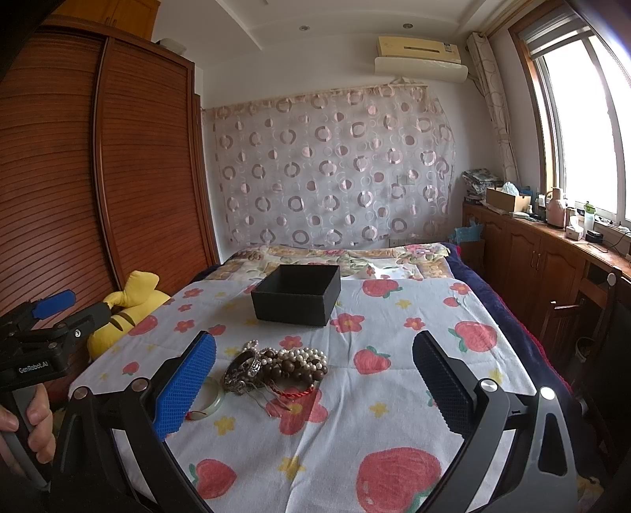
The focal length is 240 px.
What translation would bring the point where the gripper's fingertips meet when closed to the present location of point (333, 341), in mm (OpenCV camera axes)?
(27, 74, 216)

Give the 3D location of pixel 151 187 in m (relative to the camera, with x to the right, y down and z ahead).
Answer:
(-0.783, -0.376, 0.929)

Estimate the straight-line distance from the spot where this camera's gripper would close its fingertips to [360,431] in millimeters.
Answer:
152

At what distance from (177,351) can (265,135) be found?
2.162 m

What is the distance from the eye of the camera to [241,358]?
29.4cm

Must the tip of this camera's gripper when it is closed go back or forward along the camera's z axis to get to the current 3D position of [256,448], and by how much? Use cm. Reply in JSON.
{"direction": "forward", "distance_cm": 5.6}

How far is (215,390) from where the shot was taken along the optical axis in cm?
26.1

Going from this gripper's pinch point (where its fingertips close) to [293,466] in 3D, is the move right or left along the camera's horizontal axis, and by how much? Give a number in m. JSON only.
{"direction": "left", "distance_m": 0.021}

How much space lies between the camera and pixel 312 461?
171 mm

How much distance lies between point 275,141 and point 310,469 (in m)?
2.316

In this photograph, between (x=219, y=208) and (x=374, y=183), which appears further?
(x=219, y=208)

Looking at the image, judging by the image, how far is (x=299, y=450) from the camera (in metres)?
0.183

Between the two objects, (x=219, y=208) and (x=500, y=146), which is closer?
(x=500, y=146)

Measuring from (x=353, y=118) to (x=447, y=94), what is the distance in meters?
0.989

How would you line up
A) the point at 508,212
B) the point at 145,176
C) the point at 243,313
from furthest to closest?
1. the point at 508,212
2. the point at 145,176
3. the point at 243,313

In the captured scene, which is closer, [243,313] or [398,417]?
[398,417]

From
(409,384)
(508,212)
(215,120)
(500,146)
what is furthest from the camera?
(215,120)

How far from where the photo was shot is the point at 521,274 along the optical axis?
1.122 metres

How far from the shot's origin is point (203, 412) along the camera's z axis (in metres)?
0.225

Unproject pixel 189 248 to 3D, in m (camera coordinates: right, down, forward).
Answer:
(-0.718, -0.102, 1.270)

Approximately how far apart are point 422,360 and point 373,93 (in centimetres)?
232.7

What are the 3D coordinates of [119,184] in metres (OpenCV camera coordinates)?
(-0.811, -0.341, 0.723)

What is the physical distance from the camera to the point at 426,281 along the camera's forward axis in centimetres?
48.0

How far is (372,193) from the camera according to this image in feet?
6.826

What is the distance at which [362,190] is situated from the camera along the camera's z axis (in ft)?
6.835

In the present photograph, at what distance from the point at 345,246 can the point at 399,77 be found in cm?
174.4

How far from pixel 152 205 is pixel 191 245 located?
1.259ft
